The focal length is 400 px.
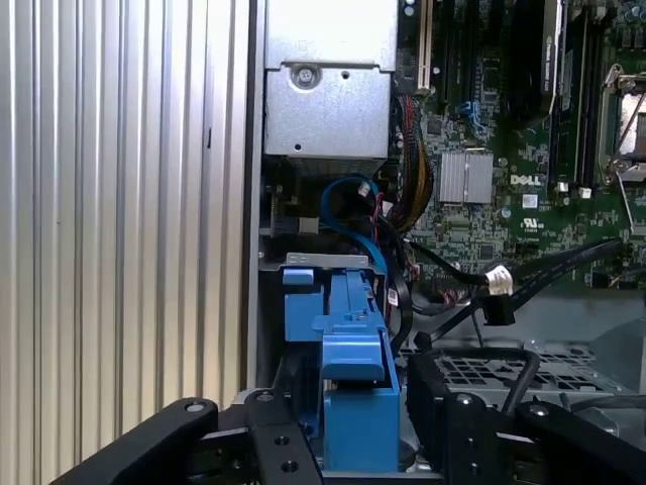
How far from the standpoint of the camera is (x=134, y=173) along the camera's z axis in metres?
0.369

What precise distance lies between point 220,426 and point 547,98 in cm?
28.6

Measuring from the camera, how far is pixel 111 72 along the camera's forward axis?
36.4cm

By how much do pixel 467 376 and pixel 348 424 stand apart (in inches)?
8.14

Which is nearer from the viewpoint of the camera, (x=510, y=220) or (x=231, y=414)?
(x=231, y=414)

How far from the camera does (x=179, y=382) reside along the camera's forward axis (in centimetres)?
38.0

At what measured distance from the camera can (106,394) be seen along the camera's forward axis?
37.9 cm

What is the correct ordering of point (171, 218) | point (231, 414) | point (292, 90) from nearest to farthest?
point (231, 414)
point (292, 90)
point (171, 218)

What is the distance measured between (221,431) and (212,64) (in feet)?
1.142

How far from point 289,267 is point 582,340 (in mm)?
306

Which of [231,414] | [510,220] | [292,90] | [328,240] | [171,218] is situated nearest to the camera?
[231,414]

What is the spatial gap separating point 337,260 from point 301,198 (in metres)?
0.074

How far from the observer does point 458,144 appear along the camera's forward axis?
0.342m

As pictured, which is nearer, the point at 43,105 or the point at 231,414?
the point at 231,414

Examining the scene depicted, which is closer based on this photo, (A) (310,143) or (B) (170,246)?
(A) (310,143)

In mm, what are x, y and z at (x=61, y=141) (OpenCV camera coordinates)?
(-244, -97, 367)

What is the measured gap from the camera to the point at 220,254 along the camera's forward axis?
37.2 cm

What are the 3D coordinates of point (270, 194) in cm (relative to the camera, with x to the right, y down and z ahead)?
(-3.0, -3.0, 22.6)

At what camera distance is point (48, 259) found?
0.373 m

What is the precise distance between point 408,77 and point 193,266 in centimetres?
25.4

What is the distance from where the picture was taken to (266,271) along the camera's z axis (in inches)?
8.52

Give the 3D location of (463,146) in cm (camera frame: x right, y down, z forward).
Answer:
(12.0, -8.7, 34.1)

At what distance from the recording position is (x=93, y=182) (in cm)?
36.9
